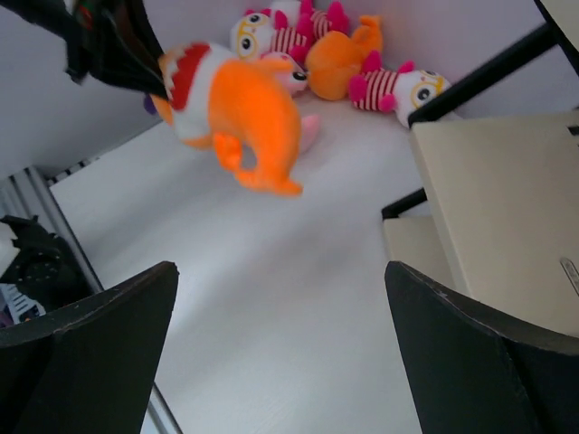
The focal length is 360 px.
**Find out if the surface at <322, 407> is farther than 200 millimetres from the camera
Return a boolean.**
True

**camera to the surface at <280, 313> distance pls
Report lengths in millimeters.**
Roughly 517 millimetres

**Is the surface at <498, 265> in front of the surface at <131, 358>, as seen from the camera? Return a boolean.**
False

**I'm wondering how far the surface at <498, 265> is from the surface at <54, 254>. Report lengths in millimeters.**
Roughly 522 millimetres

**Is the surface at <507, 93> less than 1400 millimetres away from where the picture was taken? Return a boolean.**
True

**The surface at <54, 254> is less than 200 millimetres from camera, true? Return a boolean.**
False

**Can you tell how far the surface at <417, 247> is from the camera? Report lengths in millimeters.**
Roughly 526 millimetres

